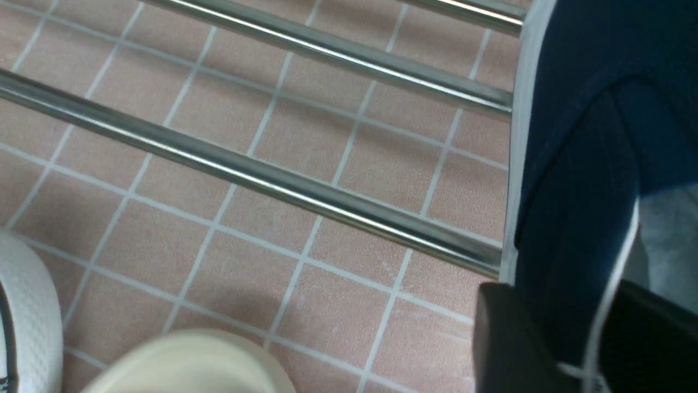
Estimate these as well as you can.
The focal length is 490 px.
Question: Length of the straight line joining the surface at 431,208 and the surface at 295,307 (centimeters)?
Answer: 8.4 cm

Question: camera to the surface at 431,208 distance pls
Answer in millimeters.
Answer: 252 mm

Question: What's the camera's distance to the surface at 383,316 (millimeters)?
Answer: 237 mm

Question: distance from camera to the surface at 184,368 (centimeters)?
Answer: 20.7 cm

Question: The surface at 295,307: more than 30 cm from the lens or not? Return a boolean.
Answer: False

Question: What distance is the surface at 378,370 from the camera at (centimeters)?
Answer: 23.0 cm

